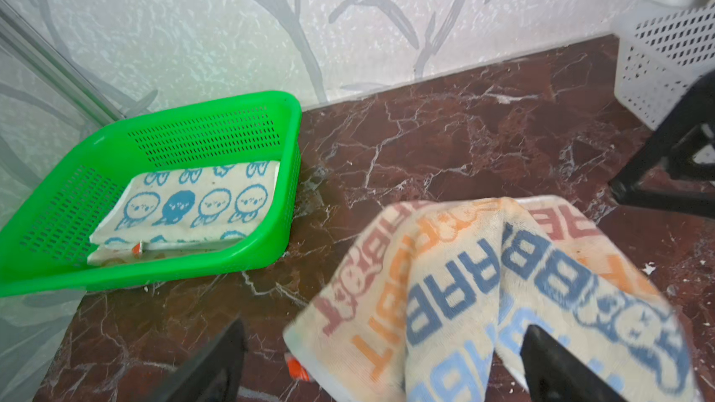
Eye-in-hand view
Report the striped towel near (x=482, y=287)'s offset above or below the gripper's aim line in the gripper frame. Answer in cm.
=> It's 11.2 centimeters down.
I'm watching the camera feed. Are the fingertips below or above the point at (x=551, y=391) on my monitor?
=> In the photo, the fingertips are above the point at (x=551, y=391).
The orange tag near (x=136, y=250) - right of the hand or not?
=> no
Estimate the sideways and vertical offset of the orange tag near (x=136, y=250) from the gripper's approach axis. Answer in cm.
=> Move the gripper 32.3 centimeters left and 15.9 centimeters down.
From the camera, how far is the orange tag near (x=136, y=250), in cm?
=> 37.8 centimeters.
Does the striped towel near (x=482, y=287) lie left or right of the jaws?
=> My answer: right.
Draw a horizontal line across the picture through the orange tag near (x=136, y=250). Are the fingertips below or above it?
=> In the picture, the fingertips are below the orange tag near (x=136, y=250).
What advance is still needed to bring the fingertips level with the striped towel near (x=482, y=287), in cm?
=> Estimated 13.0 centimeters.
